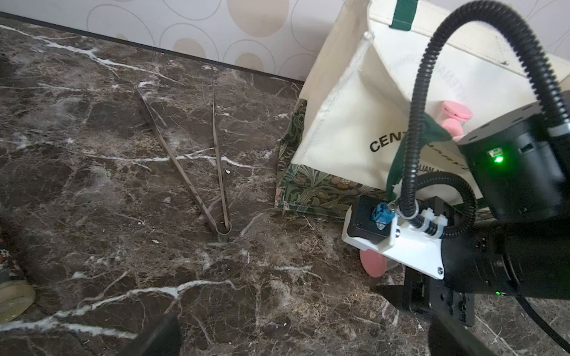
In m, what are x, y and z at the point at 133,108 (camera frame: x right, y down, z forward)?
(-0.213, -0.092, 0.387)

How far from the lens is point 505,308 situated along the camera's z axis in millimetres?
356

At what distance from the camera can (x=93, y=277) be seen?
10.49 inches

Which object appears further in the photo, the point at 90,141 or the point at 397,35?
the point at 90,141

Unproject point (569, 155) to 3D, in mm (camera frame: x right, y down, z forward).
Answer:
(154, -12, 129)

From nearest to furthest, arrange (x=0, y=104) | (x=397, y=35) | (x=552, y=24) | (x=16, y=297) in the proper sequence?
1. (x=16, y=297)
2. (x=397, y=35)
3. (x=0, y=104)
4. (x=552, y=24)

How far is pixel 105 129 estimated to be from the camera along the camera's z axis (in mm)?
359

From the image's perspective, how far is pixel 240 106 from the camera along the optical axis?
44.4 cm

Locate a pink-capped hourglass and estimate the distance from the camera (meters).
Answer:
[376,263], 0.314 meters

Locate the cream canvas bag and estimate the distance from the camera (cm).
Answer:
(357, 112), 23.6 cm

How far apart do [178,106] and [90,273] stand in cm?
23.8

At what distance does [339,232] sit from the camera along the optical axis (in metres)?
0.36

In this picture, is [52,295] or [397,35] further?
[397,35]

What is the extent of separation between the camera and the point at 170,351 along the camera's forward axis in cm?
9.2

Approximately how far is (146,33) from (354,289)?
523 millimetres

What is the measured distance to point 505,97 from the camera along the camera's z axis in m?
0.34

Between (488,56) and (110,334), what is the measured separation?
0.52 m

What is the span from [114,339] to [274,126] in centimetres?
32.3

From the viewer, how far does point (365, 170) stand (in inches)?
11.50
